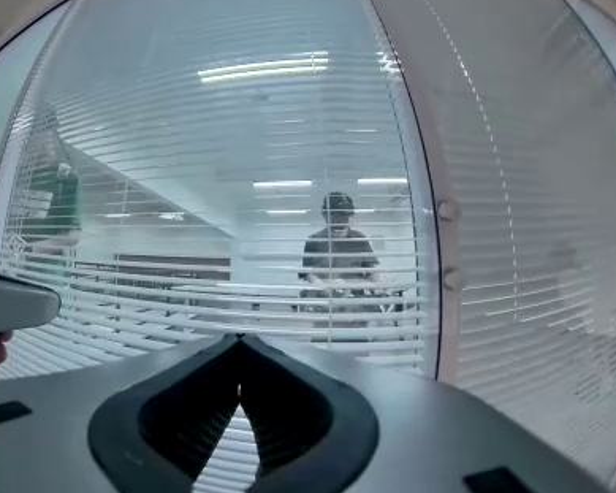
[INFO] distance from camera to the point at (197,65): 14.1 inches
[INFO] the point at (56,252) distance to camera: 12.5 inches
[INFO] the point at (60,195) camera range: 12.7 inches
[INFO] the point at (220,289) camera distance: 13.3 inches
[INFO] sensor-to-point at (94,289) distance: 12.6 inches
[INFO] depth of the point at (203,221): 13.3 inches
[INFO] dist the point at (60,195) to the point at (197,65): 16.3 inches
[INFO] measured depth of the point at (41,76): 12.5 inches
